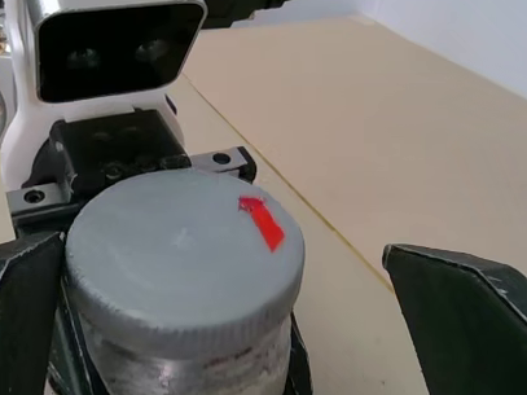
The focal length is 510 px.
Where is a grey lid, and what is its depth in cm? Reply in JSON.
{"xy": [176, 276], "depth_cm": 9.2}
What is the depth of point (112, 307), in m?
0.09
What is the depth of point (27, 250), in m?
0.08
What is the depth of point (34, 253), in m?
0.08
